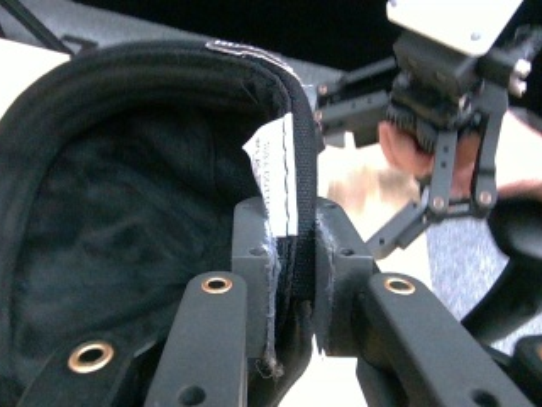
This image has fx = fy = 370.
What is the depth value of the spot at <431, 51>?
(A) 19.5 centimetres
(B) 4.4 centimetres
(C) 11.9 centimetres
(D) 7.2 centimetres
A
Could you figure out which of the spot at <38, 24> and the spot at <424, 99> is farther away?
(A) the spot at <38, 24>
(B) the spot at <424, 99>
A
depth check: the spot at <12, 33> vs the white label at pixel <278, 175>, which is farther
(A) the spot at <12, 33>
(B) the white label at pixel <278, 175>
A
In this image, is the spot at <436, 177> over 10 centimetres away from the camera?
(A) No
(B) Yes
B
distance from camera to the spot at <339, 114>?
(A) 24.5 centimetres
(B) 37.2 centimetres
A
